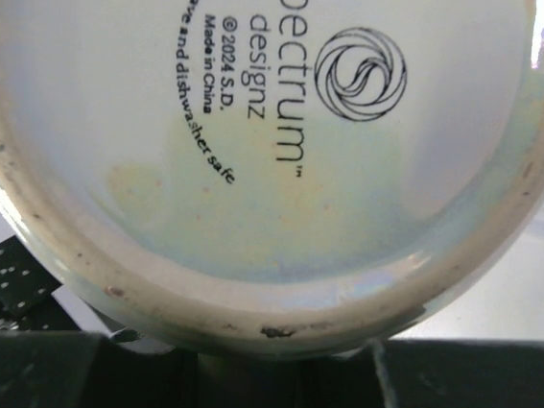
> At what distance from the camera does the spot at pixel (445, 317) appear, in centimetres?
Maybe 37.2 centimetres.
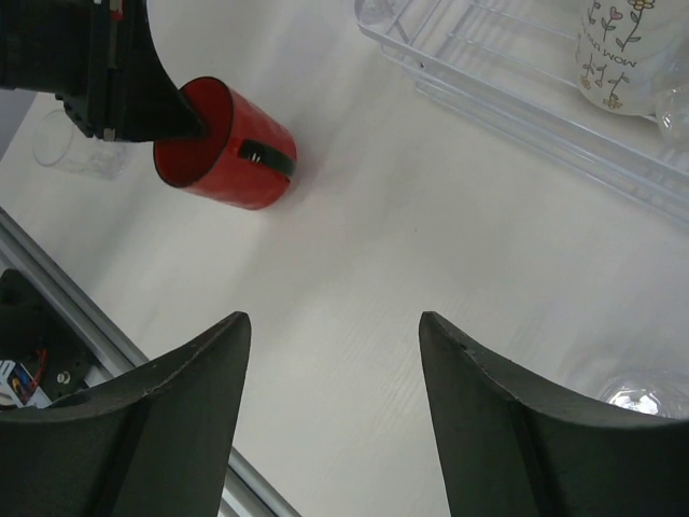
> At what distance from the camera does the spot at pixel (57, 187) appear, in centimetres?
Maybe 54.3 centimetres.
